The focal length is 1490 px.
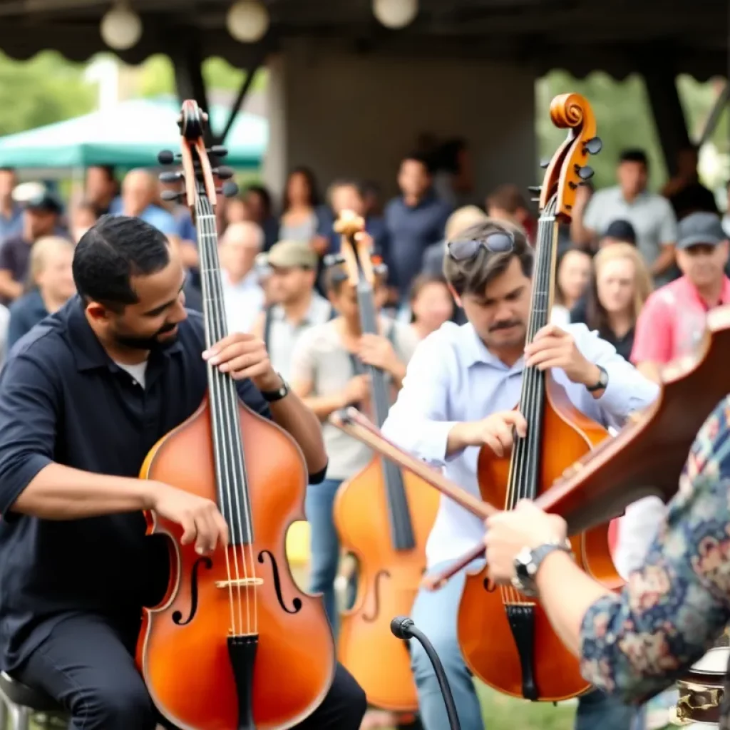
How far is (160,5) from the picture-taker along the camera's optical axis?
35.8 ft

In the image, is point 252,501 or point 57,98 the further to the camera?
point 57,98

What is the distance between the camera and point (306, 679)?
3361 millimetres

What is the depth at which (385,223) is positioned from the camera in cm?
1008

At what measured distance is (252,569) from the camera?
333 centimetres

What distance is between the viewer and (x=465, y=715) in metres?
3.70

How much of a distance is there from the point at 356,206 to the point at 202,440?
20.9 feet

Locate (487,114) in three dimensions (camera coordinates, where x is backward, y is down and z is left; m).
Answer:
(-14.19, -2.38, -1.16)

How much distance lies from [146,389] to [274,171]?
32.8 feet

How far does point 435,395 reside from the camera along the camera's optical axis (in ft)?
12.4

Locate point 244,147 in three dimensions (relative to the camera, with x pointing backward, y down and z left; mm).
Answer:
(-16781, -2447, 1358)

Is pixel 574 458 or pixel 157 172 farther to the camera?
pixel 157 172

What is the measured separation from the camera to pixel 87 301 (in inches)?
136

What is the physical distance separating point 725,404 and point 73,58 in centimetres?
1131

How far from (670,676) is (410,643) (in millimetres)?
2016

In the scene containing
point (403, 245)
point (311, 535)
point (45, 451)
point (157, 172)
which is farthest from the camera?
point (157, 172)

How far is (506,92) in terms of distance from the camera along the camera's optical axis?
14.3m

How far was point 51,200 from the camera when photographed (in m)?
9.95

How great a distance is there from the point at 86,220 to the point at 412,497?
5.38 metres

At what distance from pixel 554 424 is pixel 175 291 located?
0.92m

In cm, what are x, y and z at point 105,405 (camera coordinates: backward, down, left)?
(-346, 9, 60)

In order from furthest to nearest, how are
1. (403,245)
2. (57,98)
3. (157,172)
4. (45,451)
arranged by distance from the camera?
1. (57,98)
2. (157,172)
3. (403,245)
4. (45,451)

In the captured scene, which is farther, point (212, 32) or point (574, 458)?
point (212, 32)
